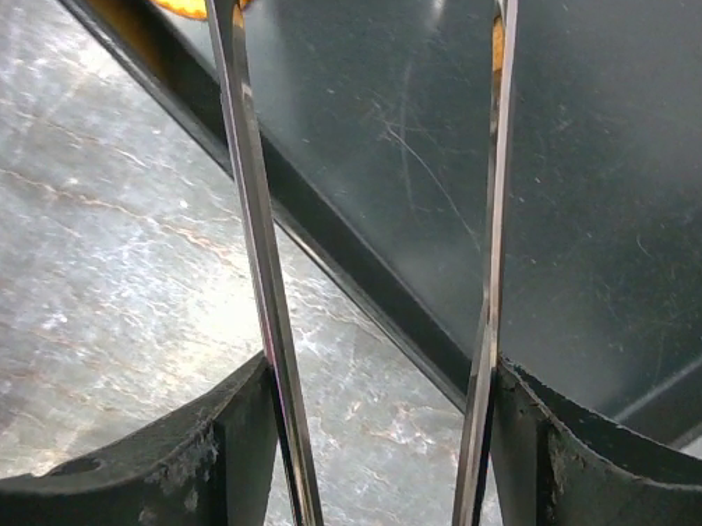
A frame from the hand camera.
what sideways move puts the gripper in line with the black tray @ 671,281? From here, 13.2 cm right.
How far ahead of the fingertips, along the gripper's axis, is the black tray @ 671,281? It's 8.0 cm.
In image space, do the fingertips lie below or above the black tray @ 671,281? The fingertips appear below the black tray @ 671,281 in the shot.
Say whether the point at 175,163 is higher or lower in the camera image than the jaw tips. The point at 175,163 is higher in the camera image.
